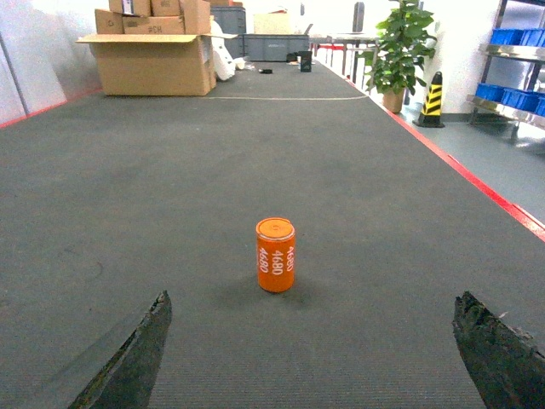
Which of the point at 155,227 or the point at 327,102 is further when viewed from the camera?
the point at 327,102

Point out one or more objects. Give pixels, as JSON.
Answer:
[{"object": "shelf", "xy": [520, 55]}]

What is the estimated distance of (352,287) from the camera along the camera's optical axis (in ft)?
1.348

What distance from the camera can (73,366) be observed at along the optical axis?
0.069 metres

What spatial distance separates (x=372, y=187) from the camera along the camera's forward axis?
669mm

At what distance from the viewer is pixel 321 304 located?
38.8 centimetres

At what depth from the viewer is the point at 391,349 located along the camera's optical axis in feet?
1.100

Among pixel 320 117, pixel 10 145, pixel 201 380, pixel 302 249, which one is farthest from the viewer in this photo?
pixel 320 117

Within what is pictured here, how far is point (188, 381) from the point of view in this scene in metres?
0.307

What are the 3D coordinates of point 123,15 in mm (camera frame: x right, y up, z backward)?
(-632, 811, -1386)

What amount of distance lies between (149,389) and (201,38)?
1.555 metres

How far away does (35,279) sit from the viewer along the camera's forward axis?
422 millimetres

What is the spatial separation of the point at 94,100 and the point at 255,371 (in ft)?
4.751

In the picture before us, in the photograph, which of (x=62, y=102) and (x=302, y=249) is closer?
(x=302, y=249)

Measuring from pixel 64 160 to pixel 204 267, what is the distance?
0.573m

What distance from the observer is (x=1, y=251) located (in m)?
0.475

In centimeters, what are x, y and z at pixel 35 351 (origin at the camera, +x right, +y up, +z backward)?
(-23.8, -13.7, -33.3)

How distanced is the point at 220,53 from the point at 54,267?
1.643 meters
